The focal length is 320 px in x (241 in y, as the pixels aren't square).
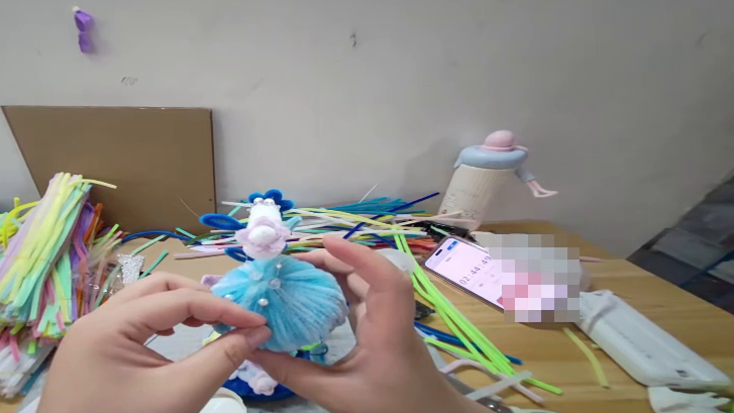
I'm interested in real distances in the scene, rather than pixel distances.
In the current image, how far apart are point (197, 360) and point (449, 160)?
2.043 feet

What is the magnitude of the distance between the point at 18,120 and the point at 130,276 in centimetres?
35.1

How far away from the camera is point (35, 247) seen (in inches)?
10.77

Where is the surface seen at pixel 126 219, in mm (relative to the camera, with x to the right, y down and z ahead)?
(-411, 20, 468)

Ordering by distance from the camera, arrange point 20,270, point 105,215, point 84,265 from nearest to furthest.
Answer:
point 20,270 < point 84,265 < point 105,215

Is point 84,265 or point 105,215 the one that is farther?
point 105,215

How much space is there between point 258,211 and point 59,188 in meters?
0.410

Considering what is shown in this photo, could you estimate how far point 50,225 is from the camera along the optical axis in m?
0.307

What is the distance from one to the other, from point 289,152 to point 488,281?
0.383m

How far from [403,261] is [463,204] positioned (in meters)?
0.192

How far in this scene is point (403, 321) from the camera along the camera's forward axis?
0.156 meters

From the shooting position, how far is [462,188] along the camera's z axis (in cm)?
61.9

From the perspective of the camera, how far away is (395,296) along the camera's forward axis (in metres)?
0.152

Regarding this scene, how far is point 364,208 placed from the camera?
62.8 cm

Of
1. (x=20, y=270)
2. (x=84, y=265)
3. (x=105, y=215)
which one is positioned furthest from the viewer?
(x=105, y=215)

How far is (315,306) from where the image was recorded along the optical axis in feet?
0.520

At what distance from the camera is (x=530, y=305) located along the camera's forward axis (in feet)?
1.608

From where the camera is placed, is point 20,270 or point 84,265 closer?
point 20,270

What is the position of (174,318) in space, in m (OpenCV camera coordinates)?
(-0.078, 0.063, 0.114)

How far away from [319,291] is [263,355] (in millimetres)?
55

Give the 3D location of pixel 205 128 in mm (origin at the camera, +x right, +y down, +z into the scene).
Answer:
(-230, -159, 451)

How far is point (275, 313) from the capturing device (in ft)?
0.496
